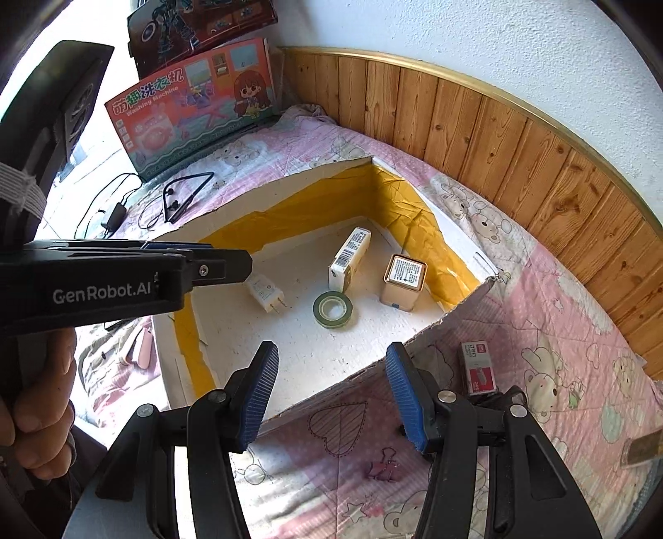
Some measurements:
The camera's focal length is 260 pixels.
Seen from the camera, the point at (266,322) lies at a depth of 314mm.
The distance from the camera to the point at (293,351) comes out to 293mm.
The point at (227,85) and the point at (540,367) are 939mm apart.
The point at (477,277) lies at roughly 228mm from the camera.
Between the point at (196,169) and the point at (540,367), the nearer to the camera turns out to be the point at (540,367).
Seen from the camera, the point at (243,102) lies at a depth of 593mm.
